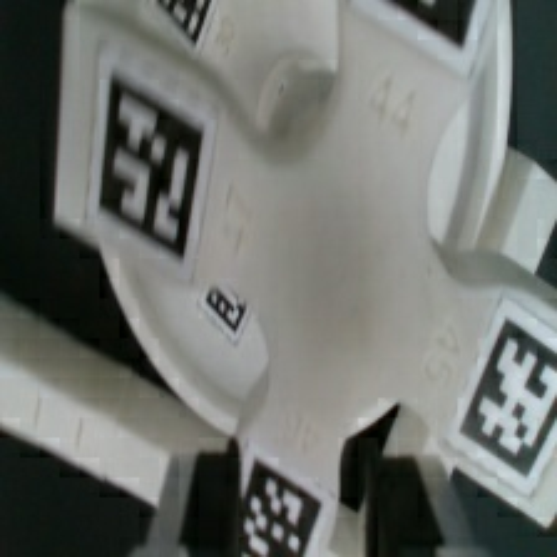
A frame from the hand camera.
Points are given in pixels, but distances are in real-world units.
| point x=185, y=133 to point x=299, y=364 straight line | 4.0 cm. |
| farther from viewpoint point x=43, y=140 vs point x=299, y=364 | Point x=43, y=140. |
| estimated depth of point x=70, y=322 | 21.2 cm. |
